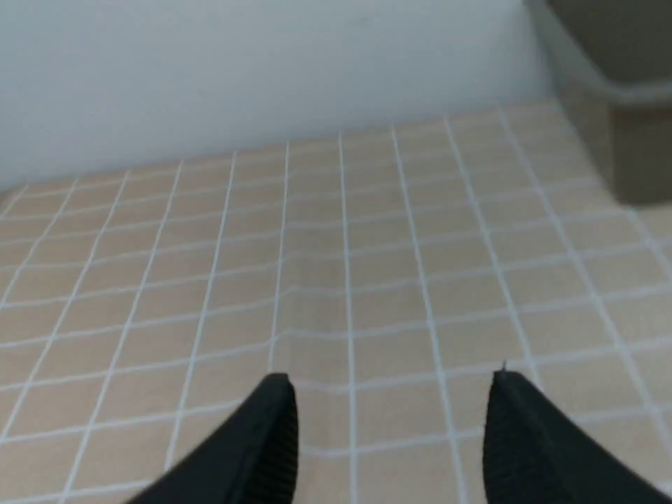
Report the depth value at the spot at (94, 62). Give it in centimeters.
54.8 cm, roughly.
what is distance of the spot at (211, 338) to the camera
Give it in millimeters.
Around 383 mm.
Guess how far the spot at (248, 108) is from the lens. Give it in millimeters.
Roughly 574 mm from the viewpoint.
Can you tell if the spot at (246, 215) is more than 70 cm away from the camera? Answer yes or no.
No.
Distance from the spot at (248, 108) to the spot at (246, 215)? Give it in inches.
Around 5.1 in, point to point.
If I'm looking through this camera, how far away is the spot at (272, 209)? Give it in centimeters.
Estimated at 49.3 cm.
